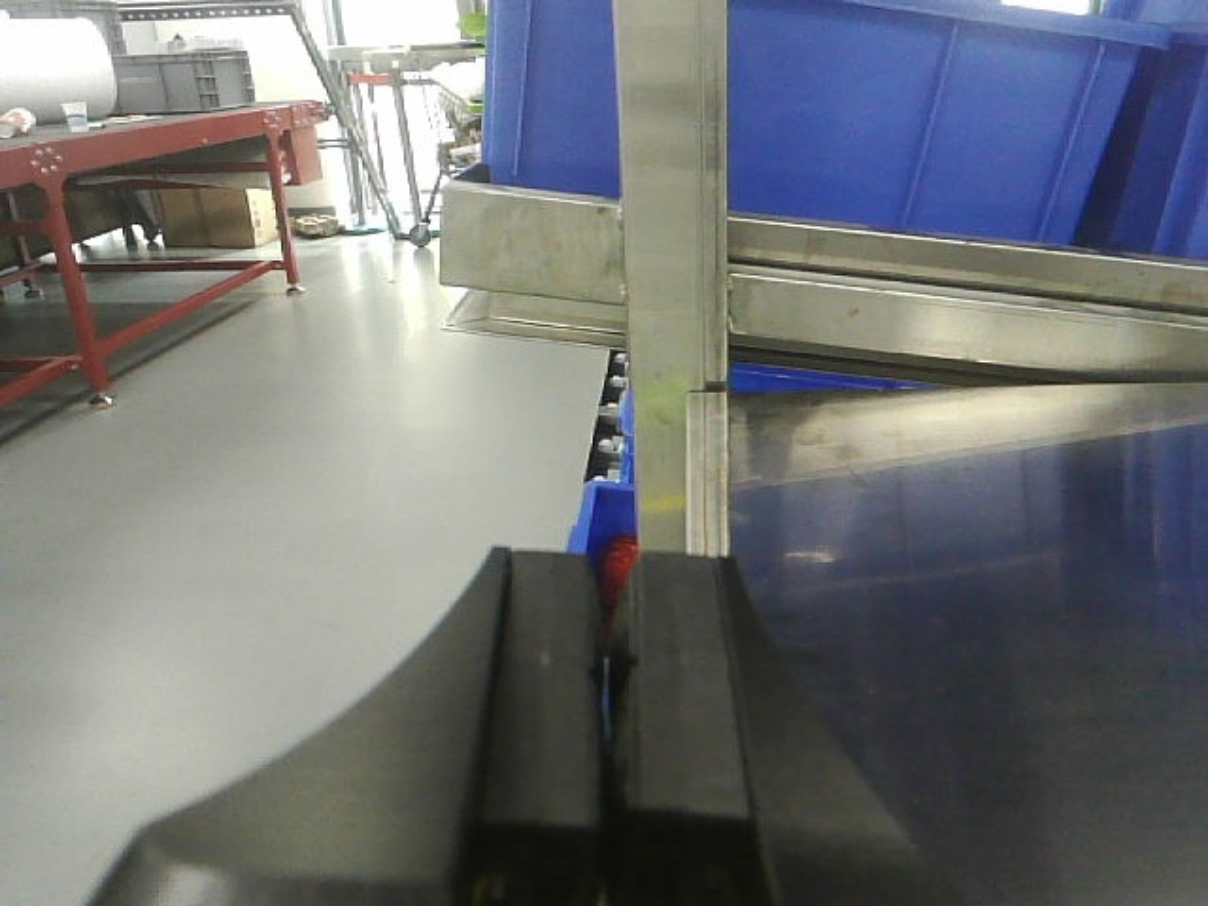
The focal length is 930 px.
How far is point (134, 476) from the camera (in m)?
2.360
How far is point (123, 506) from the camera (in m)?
2.220
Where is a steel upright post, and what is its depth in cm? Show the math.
Pixel: (672, 267)
Opposite edges: (624, 278), (726, 278)
Size in the image = 726 - 624 = 102 px
Real size ~ 6.2 cm
Distance from the camera = focal length * real size / size in the image = 930 * 6.2 / 102 = 56.5 cm
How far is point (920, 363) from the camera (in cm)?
60.1
